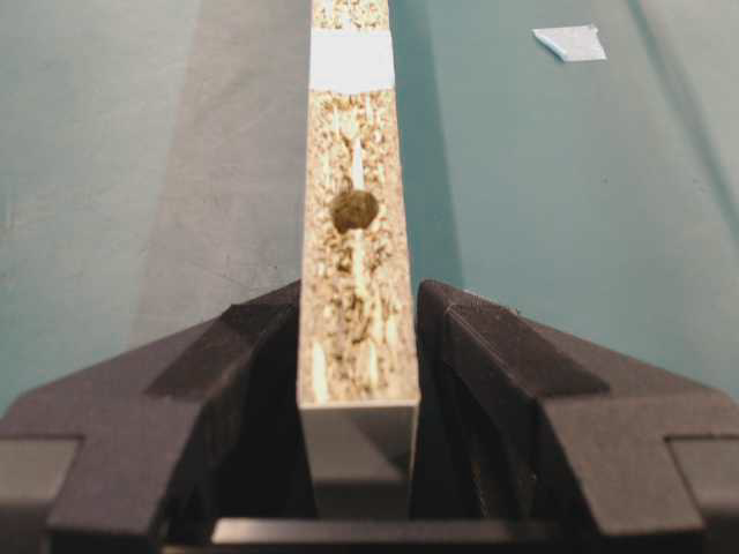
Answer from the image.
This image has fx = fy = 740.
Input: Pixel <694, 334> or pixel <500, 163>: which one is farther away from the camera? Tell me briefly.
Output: It would be pixel <500, 163>.
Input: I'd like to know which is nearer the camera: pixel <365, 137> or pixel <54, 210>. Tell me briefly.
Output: Pixel <365, 137> sits closer.
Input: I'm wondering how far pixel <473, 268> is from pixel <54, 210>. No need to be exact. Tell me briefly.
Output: Close to 121 millimeters.
